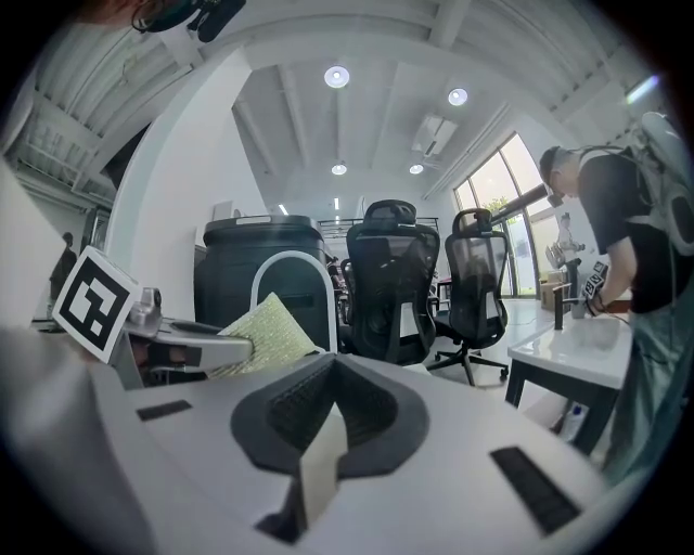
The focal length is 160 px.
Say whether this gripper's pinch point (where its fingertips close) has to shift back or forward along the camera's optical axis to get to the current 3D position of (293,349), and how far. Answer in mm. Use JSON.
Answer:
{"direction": "forward", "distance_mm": 85}

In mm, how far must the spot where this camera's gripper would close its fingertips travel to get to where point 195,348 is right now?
126

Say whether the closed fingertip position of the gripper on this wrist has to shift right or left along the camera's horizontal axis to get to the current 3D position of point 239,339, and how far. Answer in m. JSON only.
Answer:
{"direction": "left", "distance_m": 0.105}

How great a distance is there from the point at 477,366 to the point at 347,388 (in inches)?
62.40

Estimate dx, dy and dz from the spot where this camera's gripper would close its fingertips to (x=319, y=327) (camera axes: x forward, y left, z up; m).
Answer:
(0.493, 0.073, -0.144)

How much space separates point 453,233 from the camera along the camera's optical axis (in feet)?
2.793

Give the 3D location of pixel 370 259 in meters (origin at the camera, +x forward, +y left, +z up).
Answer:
(0.714, -0.131, 0.073)

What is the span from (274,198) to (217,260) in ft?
17.980

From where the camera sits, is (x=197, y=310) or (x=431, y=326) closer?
(x=197, y=310)

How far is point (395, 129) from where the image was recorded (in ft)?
11.301

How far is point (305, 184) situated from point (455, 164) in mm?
4860

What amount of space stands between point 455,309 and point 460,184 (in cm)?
599.0

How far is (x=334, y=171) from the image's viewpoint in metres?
4.782

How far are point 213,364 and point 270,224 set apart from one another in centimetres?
50.9

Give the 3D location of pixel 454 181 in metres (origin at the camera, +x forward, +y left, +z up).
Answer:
(4.514, -3.949, 3.267)

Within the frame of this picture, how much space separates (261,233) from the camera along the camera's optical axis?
559 millimetres

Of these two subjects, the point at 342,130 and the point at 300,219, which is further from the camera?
the point at 342,130

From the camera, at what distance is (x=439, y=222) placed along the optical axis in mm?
5043

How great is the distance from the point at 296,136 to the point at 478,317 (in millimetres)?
5588

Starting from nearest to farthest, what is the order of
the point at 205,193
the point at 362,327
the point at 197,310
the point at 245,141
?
the point at 197,310
the point at 362,327
the point at 205,193
the point at 245,141

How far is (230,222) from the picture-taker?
0.507 m

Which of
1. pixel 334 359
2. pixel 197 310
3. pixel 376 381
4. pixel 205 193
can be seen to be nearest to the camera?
pixel 376 381

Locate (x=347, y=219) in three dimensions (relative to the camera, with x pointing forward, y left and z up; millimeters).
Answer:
(5420, -238, 1935)

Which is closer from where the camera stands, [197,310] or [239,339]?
[239,339]

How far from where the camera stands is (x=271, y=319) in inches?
7.48

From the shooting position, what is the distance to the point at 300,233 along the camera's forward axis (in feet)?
2.014

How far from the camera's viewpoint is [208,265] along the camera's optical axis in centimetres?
54.2
